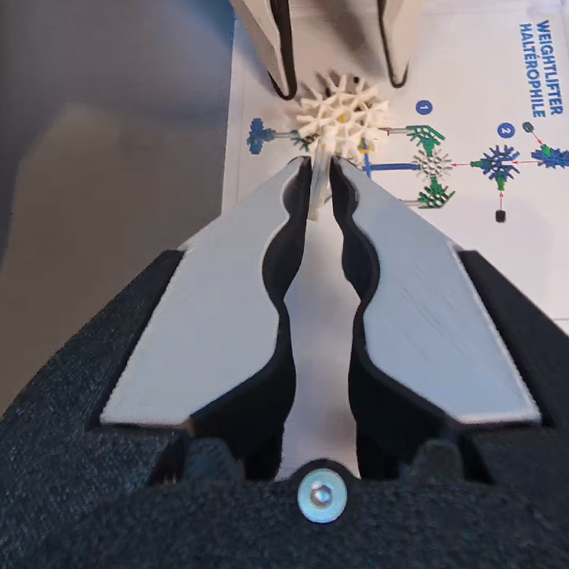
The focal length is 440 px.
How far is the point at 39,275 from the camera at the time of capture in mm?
190

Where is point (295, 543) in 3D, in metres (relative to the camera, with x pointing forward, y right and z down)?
(0.053, 0.002, 0.026)

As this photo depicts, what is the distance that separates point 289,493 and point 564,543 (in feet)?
0.099

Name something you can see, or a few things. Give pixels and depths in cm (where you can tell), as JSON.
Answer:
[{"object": "thin white rod", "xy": [316, 188]}, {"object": "connector", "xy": [340, 116], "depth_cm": 17.3}]

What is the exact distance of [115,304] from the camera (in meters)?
0.087

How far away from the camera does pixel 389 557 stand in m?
0.052

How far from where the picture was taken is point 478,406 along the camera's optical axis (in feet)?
0.220

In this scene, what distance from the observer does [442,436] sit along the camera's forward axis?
0.067 m

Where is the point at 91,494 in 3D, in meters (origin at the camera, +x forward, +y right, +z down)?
(0.063, -0.023, 0.024)

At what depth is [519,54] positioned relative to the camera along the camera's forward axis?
161 mm

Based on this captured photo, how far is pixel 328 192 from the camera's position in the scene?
0.169 m

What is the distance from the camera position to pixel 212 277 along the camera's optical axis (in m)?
0.091
